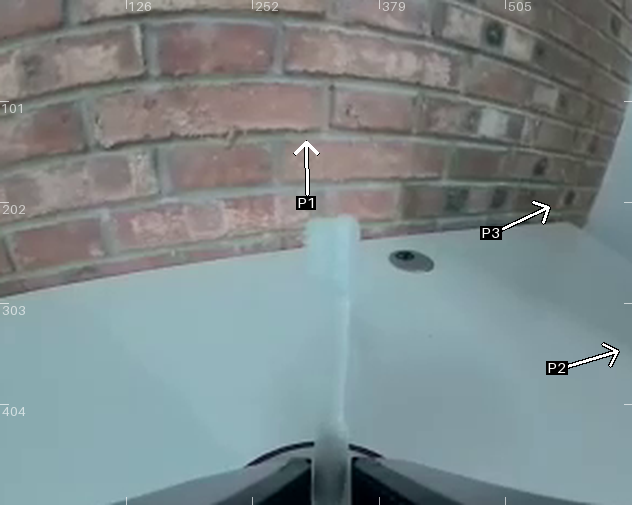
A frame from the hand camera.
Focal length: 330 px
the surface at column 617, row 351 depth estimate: 0.28m
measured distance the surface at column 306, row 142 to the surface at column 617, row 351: 0.44m
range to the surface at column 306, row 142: 0.37m
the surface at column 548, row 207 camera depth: 0.58m
